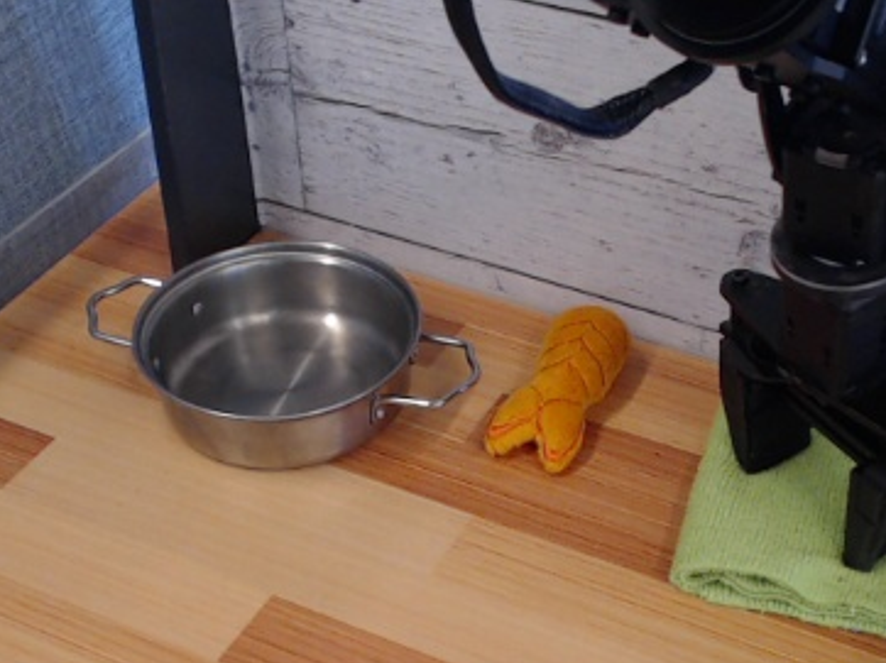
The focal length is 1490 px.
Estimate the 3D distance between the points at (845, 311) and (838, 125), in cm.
5.0
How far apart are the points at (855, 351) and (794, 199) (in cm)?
4.9
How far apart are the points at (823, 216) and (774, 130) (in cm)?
2.6
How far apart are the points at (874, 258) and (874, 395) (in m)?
0.048
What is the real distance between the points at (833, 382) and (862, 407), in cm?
1.1
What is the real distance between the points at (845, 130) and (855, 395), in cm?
8.0
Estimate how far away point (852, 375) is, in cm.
42.5
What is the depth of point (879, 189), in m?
0.379
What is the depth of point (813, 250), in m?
0.403
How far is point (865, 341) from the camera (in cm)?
41.8
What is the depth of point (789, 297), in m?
0.426
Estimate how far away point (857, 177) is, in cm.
37.9
